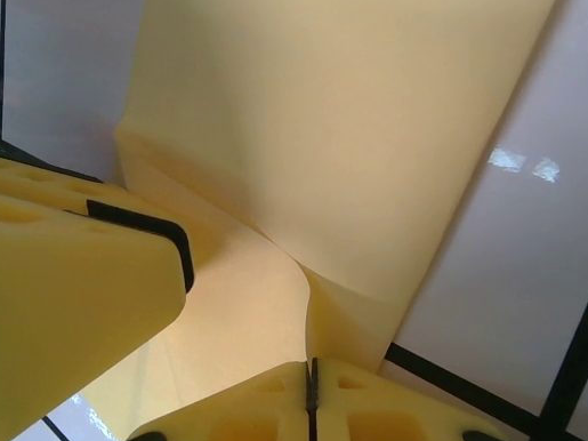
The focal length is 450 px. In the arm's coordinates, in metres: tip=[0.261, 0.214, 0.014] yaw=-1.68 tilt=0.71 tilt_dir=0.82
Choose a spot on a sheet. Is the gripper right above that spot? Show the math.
Sheet: pixel (349, 101)
Going straight down, the gripper lands at: (324, 378)
Error right in the image ≈ 0.009 m
Error up in the image ≈ 0.057 m
Image right, in the arm's axes = (cos(yaw), sin(yaw)) = (cos(-1.68), sin(-1.68)) = (-0.109, -0.994)
Image up, in the arm's axes = (-sin(yaw), cos(yaw)) = (0.994, -0.109)
Move = error right × image right + error up × image up = 0.009 × (-0.109, -0.994) + 0.057 × (0.994, -0.109) = (0.056, -0.015) m
New position = tip + move = (0.261, 0.214) + (0.056, -0.015) = (0.317, 0.199) m
Distance to move = √(0.056² + (-0.015)²) = 0.058 m
Lined up (within 0.02 m)? 0.058 ≥ 0.02, so no
